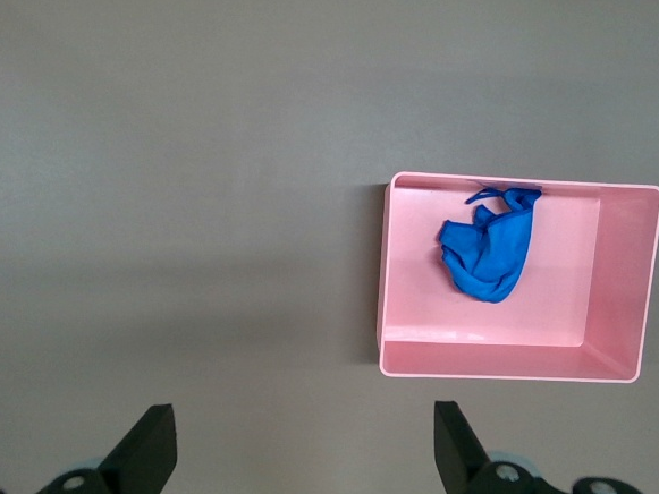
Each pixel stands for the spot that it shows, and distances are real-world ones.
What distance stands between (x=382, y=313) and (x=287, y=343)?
168 mm

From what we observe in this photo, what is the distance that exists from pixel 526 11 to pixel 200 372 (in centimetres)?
65.9

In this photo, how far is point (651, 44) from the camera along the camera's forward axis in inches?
22.76

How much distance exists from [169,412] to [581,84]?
2.127 ft

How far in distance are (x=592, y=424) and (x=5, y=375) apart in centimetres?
85.6

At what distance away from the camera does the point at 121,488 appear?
0.11 meters

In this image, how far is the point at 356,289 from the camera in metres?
0.61

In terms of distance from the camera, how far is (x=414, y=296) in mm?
614

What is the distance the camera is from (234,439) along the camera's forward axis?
2.082 feet

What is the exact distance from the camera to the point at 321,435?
63.7 cm

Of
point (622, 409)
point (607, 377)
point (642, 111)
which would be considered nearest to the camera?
point (607, 377)

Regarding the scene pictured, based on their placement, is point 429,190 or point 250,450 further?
point 250,450

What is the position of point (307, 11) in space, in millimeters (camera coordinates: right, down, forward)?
(-28, -302, 564)

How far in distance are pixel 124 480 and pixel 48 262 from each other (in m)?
0.58

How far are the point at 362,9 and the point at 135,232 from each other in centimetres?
42.0

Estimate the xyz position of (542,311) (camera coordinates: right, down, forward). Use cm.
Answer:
(30.5, 9.2, 62.0)

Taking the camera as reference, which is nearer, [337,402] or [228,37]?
[228,37]

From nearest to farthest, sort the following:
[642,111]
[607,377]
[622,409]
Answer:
[607,377] < [642,111] < [622,409]

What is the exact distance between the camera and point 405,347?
0.60 m

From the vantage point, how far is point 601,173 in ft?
1.96

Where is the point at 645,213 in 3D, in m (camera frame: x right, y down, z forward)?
(0.381, -0.040, 0.520)

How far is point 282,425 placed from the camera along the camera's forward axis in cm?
63.4

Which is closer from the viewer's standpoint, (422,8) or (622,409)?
(422,8)
